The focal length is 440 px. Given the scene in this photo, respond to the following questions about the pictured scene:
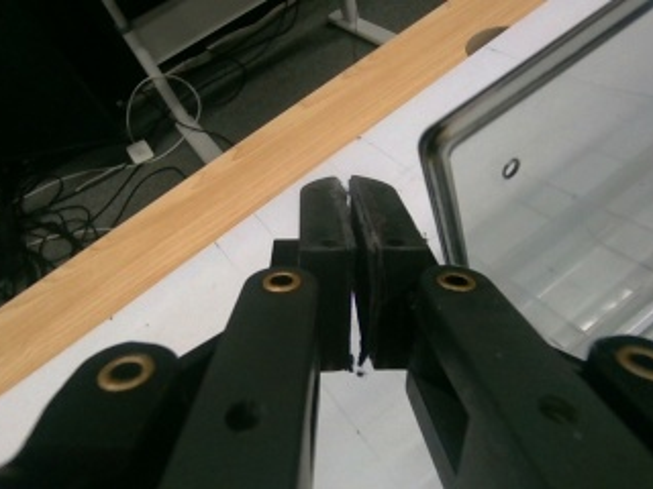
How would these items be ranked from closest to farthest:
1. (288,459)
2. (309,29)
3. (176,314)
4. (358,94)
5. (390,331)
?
(288,459)
(390,331)
(176,314)
(358,94)
(309,29)

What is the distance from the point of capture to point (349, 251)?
0.287 feet

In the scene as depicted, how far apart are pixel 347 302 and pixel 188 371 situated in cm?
3.5

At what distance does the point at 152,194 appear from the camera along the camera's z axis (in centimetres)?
144.1

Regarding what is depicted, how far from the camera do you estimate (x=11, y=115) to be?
136.8 cm

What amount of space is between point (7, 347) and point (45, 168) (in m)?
1.602

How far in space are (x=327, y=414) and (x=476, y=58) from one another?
26.8 centimetres

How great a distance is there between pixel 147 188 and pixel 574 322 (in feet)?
4.811

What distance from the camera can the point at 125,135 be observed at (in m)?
1.487

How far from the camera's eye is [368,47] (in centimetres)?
158.0

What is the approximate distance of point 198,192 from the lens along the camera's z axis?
348mm

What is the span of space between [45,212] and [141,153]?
0.402 meters

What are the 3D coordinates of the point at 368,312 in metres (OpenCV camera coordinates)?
(0.008, 0.014, 0.090)

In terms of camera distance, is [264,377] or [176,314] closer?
[264,377]

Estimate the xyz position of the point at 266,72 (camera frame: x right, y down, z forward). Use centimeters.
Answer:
(-22.7, -64.9, 165.5)

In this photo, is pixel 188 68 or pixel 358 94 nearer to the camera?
pixel 358 94

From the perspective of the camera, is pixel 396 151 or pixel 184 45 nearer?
pixel 396 151

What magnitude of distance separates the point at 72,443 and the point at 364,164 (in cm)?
25.7

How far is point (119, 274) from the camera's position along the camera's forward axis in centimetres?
31.9

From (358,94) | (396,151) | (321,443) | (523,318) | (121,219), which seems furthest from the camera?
(121,219)

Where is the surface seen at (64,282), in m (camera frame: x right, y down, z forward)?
(-0.200, 0.029, 0.331)

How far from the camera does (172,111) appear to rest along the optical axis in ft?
4.916

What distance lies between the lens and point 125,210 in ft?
4.693
